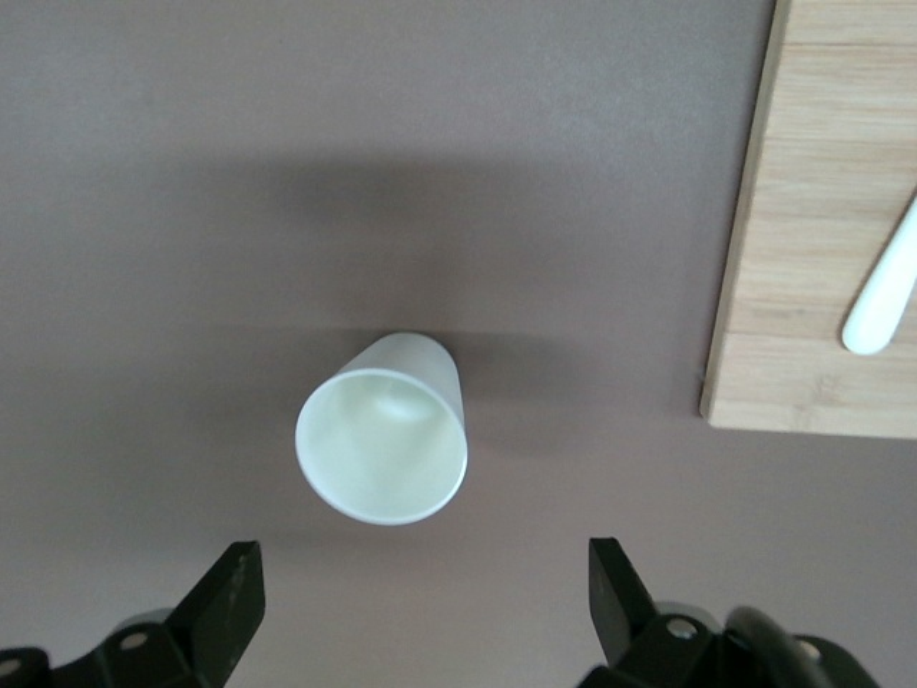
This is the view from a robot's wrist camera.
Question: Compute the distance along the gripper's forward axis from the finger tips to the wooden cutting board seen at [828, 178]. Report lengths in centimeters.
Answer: 10.3 centimeters along the approach axis.

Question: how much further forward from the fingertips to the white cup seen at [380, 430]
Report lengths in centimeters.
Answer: Looks like 13.7 centimeters.

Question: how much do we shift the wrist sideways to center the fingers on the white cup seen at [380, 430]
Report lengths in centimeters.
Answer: Around 3.2 centimeters to the left.

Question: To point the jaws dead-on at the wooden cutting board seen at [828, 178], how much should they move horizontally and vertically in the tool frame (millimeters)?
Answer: Go 181 millimeters to the right and 126 millimeters up.

